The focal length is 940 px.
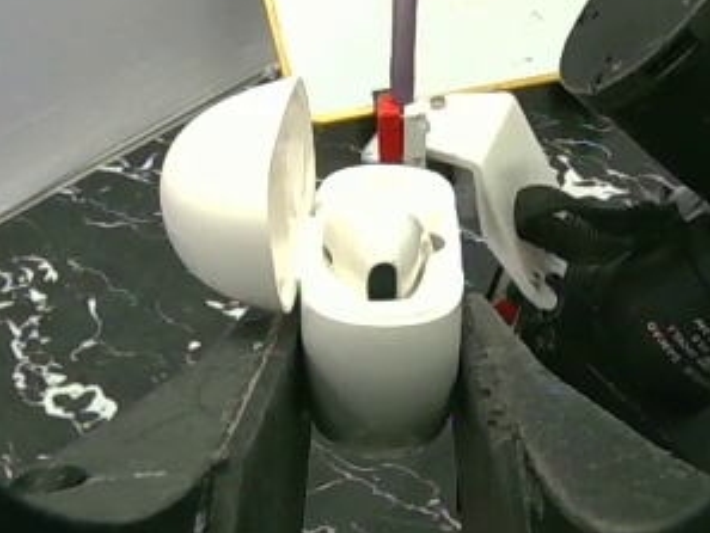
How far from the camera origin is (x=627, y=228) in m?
0.28

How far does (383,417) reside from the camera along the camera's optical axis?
0.387ft

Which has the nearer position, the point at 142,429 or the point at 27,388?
the point at 142,429

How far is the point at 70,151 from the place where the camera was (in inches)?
26.14

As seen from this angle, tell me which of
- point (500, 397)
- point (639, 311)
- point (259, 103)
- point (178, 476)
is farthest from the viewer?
point (639, 311)

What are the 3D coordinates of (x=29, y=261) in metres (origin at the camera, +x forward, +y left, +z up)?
(0.570, 0.194, 0.004)

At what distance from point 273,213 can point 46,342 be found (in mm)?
428

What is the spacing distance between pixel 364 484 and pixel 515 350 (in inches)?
12.07

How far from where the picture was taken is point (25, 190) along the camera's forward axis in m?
0.64

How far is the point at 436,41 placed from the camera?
2.106 ft

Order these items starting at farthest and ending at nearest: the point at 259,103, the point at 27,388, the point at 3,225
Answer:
the point at 3,225
the point at 27,388
the point at 259,103

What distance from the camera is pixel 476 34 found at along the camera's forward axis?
2.119ft

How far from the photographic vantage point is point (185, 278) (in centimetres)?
54.1

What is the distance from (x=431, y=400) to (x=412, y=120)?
162 mm

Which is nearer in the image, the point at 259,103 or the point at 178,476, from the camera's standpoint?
the point at 178,476

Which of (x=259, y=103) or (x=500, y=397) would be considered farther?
(x=259, y=103)

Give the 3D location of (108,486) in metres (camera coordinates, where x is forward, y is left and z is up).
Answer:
(0.076, 0.019, -0.017)

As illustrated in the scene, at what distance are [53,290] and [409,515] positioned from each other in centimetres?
26.1

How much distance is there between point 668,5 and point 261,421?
0.16 metres

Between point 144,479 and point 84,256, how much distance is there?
1.669ft

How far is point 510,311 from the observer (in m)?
0.28

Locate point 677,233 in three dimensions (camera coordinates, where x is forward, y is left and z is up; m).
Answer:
(0.270, -0.094, 0.010)

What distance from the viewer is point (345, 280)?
11.9 centimetres
